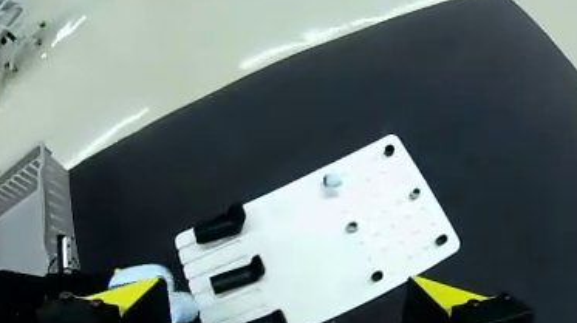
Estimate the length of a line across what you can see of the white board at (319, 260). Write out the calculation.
True size ~ 15.8 cm
Endpoints: (284, 185), (344, 313)
Size in the image = sqrt((344 - 284)**2 + (313 - 185)**2) = 141 px
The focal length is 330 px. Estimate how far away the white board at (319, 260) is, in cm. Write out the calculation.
Distance = focal length * true size / size in the image = 330 * 15.8 / 141 = 37.0 cm
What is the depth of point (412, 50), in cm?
43.9
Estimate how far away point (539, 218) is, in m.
0.318
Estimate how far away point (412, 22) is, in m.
0.461
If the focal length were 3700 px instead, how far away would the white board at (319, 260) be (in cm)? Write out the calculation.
Distance = focal length * true size / size in the image = 3700 * 15.8 / 141 = 414.6 cm
